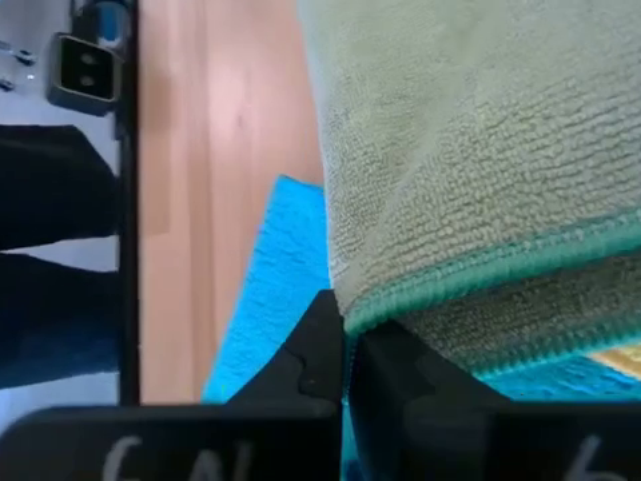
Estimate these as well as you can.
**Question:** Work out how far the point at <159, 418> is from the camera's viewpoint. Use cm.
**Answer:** 3.4 cm

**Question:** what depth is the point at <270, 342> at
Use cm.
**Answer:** 19.8 cm

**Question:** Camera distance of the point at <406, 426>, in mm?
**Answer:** 59 mm

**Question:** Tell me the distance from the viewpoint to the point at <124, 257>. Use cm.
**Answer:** 32.6 cm

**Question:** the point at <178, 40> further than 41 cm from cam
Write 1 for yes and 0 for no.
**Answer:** 0

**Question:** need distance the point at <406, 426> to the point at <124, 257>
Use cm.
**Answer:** 31.2 cm

